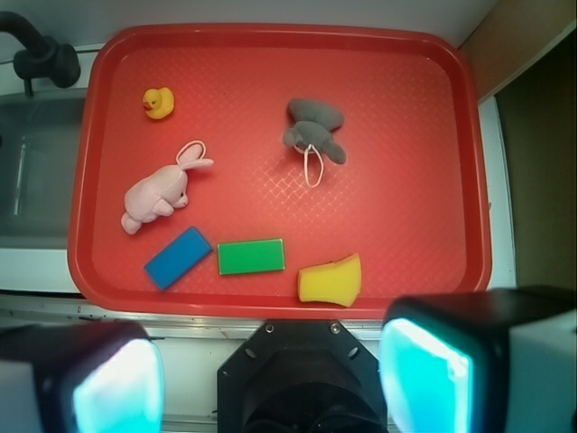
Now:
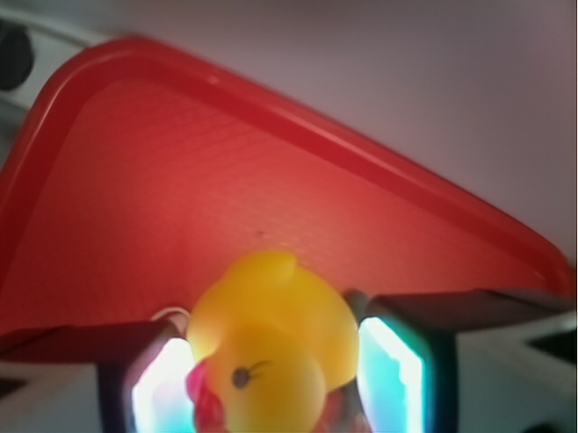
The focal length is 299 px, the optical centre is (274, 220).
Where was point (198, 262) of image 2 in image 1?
[209, 121]
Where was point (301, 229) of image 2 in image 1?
[261, 82]
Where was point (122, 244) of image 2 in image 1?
[164, 126]
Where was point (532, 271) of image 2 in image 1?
[444, 55]
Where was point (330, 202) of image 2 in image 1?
[273, 61]
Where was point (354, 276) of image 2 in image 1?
[307, 97]
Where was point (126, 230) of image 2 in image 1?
[164, 118]
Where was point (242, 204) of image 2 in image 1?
[222, 81]
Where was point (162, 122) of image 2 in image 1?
[164, 58]
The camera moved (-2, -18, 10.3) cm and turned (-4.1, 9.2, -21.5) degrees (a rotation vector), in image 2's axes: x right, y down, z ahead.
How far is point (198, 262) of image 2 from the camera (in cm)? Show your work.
In image 1: (209, 121)
Lens distortion: small
With the camera's turn undone = (209, 121) rotated by (4.1, -9.2, 21.5) degrees = (204, 65)
Shift in y = 65 - 262 = -197 px
Pixels from centre = 65 - 220 = -155 px
Depth = (focal length × move down - pixels from centre × move ahead) / shift = (299 × (-18) - (-155) × 10.3) / (-197) = (-5382 - (-1596.5)) / (-197) = -3785.5 / (-197) = 19.2 cm
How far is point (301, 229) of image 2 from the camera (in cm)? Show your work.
In image 1: (261, 82)
Lens distortion: small
With the camera's turn undone = (261, 82) rotated by (4.1, -9.2, 21.5) degrees = (270, 51)
Shift in y = 51 - 229 = -178 px
Pixels from centre = 51 - 220 = -169 px
Depth = (focal length × move down - pixels from centre × move ahead) / shift = (299 × (-18) - (-169) × 10.3) / (-178) = (-5382 - (-1740.7)) / (-178) = -3641.3 / (-178) = 20.5 cm
